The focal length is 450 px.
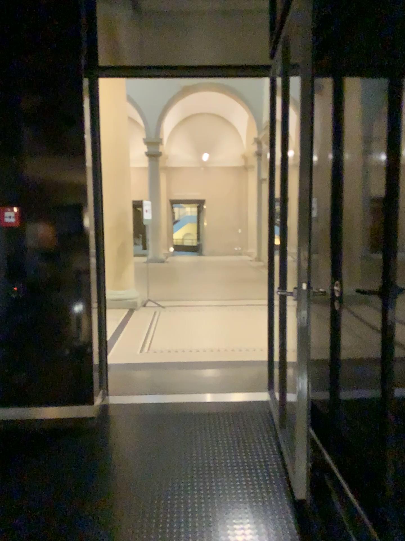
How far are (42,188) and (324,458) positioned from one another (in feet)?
8.06

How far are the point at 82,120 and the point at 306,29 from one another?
168 cm

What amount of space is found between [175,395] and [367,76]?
8.90 feet

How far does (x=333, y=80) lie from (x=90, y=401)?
8.65ft

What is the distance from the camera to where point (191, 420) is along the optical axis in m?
3.22

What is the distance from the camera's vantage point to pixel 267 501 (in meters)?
2.35

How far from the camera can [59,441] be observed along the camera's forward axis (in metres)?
2.90

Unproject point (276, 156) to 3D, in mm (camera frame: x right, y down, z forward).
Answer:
(512, -739, 3064)

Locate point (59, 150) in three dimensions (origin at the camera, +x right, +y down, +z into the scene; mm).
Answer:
(-990, -794, 3107)

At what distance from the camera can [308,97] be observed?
2.09 metres

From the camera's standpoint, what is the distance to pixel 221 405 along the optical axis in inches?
135

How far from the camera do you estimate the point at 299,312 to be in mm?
2141

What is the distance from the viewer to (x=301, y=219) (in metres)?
2.10

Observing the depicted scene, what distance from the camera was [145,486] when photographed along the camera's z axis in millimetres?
2475

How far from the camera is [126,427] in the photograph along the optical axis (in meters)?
3.13

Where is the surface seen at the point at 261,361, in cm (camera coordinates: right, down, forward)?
(61, 98, 452)

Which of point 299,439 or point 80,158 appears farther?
point 80,158

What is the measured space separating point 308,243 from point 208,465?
148cm

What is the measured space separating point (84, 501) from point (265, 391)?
1648 mm
